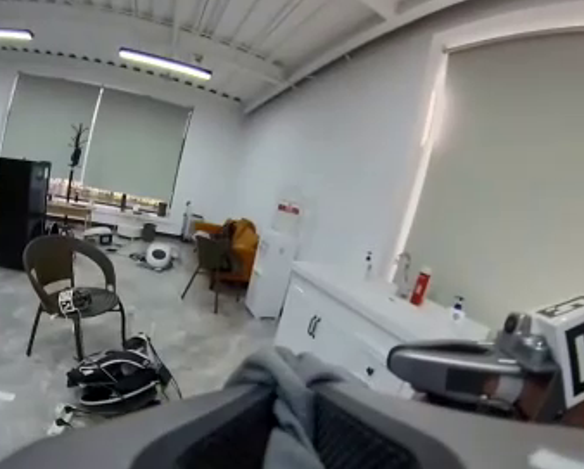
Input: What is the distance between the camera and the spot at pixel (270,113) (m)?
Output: 3.931 metres.
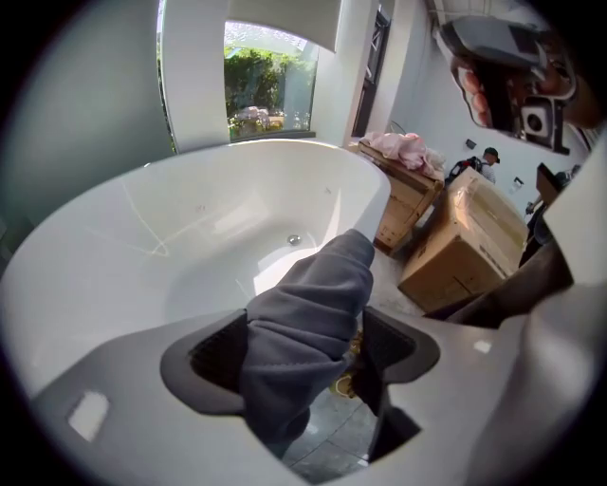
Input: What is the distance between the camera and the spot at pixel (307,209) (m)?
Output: 0.703 metres.
